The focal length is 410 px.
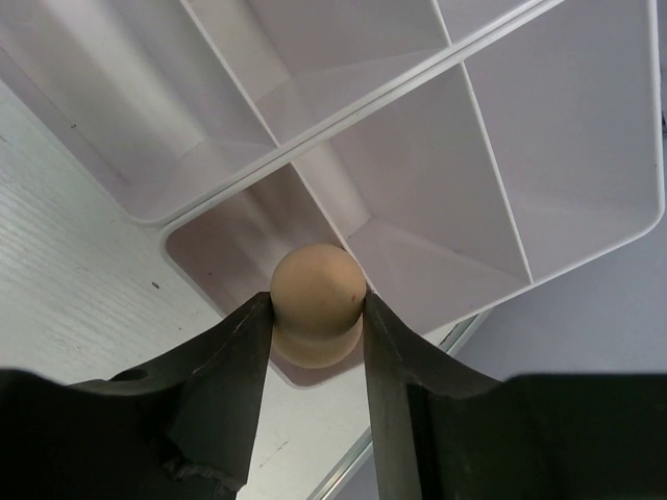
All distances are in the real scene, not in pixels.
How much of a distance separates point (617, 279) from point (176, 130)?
346mm

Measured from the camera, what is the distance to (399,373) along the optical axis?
3.05 inches

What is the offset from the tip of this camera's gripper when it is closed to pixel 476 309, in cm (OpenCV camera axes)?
(6.4, 0.5, 1.5)

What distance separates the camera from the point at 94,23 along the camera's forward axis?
16.0 centimetres

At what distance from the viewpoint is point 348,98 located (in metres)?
0.118

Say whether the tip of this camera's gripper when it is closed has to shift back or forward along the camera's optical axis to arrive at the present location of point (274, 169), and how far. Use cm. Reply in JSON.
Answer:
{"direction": "back", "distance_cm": 3.0}

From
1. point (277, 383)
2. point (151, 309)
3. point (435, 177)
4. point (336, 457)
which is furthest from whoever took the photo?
point (336, 457)

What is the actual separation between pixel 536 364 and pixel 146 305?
0.952 feet

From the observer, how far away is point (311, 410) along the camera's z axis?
0.275m

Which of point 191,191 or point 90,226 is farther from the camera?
point 90,226

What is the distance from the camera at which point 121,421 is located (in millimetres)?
47

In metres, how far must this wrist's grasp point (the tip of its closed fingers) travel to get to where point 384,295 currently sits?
0.055

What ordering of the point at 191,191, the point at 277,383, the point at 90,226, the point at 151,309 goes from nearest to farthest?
the point at 191,191 < the point at 90,226 < the point at 151,309 < the point at 277,383

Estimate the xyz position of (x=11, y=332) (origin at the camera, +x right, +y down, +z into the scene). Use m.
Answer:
(-0.144, 0.034, 0.180)

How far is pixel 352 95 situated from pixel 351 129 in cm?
7.9

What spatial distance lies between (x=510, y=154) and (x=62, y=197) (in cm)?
19.9

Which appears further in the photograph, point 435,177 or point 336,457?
point 336,457

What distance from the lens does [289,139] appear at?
0.388ft

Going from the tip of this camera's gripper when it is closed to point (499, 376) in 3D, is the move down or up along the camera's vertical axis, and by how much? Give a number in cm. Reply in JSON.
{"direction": "down", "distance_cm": 8.2}

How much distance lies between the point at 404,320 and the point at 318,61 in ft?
0.376

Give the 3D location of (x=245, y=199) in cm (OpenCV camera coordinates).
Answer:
(-4.5, -2.9, 20.8)

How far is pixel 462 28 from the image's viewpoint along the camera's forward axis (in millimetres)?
110

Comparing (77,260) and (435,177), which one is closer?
(435,177)

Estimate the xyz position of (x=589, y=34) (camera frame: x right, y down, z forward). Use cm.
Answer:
(7.9, -6.8, 12.5)

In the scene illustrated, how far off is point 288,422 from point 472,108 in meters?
0.226

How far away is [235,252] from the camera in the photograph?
0.701 feet

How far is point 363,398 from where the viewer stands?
11.63 inches
